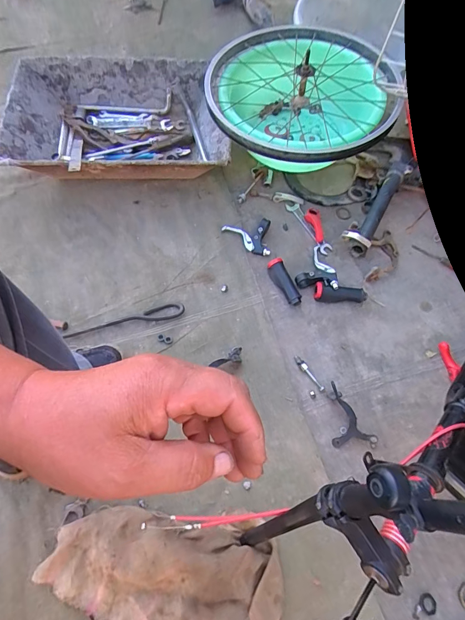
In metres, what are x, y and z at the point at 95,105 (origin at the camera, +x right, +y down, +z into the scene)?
(-0.329, -0.489, 0.888)

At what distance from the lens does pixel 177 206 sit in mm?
836

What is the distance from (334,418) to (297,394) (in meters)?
0.08

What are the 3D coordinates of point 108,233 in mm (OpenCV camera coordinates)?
(-270, -166, 808)

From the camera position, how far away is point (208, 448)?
0.676ft

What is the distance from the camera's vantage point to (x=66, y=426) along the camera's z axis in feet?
0.60

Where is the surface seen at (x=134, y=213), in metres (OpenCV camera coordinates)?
(-0.219, -0.215, 0.829)

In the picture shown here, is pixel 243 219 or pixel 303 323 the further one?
pixel 243 219

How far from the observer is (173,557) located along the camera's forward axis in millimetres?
559

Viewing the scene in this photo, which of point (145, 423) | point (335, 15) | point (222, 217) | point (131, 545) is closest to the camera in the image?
point (145, 423)

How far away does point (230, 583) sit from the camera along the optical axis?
0.55 m

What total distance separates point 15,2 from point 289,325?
3.692 feet

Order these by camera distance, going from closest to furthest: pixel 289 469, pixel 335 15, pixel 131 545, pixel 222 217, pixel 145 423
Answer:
1. pixel 145 423
2. pixel 131 545
3. pixel 289 469
4. pixel 222 217
5. pixel 335 15

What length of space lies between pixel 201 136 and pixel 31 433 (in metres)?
0.81

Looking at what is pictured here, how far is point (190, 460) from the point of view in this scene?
195 millimetres

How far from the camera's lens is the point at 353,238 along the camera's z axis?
29.56 inches

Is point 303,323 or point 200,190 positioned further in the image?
point 200,190

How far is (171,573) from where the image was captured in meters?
0.56

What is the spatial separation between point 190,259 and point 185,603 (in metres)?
0.59

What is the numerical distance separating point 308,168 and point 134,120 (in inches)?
16.97

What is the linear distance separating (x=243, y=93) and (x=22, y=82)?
51.0 centimetres

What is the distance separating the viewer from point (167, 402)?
190 mm
